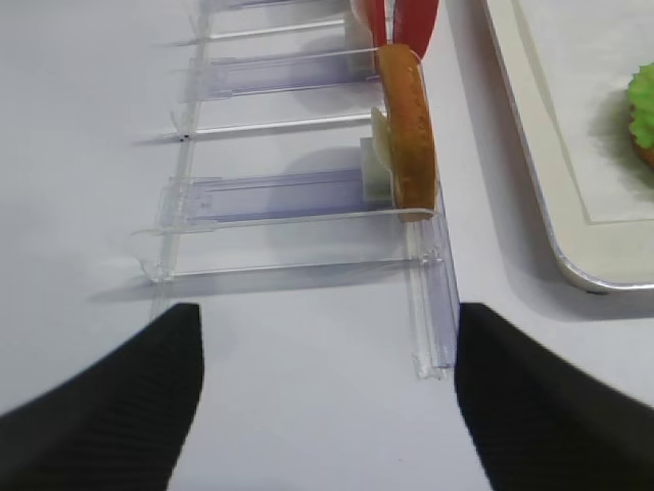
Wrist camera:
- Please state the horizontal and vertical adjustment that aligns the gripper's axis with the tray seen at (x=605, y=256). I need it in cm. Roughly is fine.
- Right 17 cm, down 6 cm.
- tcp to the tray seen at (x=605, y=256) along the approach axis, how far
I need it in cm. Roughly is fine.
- Around 17 cm.
